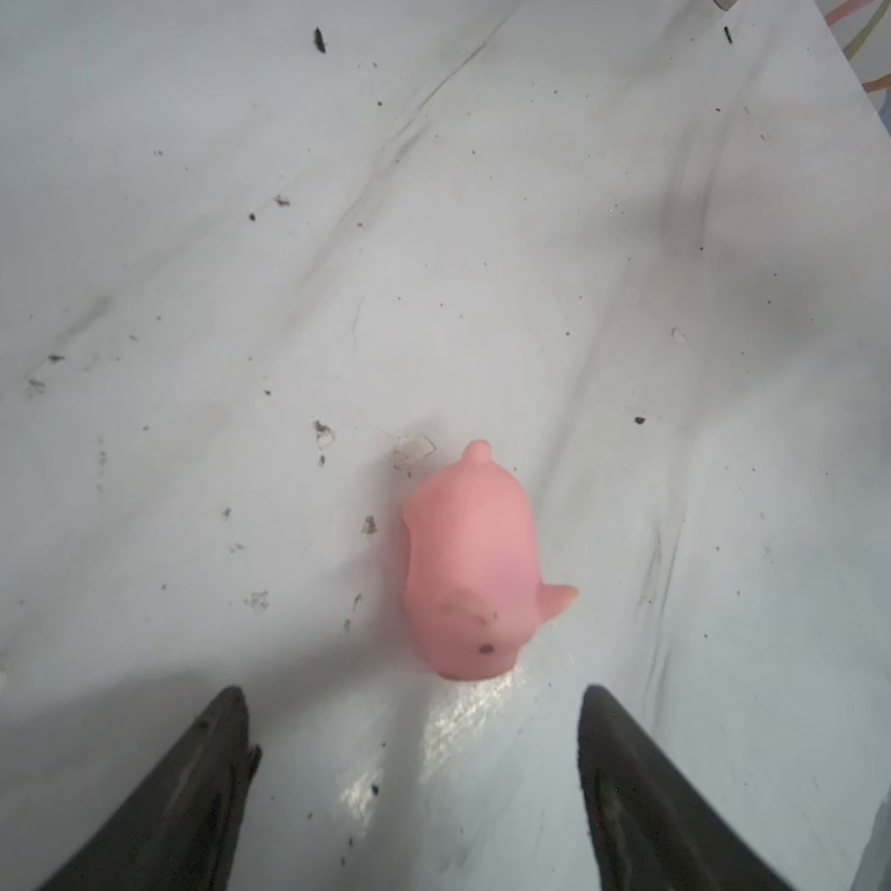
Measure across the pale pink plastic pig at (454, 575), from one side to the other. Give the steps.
Physical size ~ 3.3 cm
Opposite edges: (403, 602), (535, 533)
Size in pixels = sqrt((535 - 403)**2 + (602 - 533)**2) = 149 px
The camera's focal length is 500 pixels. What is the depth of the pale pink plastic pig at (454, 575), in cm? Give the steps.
Depth = focal length * physical size / size in pixels = 500 * 3.3 / 149 = 11.1 cm
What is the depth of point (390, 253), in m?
0.149
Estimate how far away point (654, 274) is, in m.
0.211
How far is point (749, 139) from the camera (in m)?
0.300
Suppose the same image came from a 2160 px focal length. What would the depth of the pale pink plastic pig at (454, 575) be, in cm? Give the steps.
Depth = focal length * physical size / size in pixels = 2160 * 3.3 / 149 = 47.8 cm
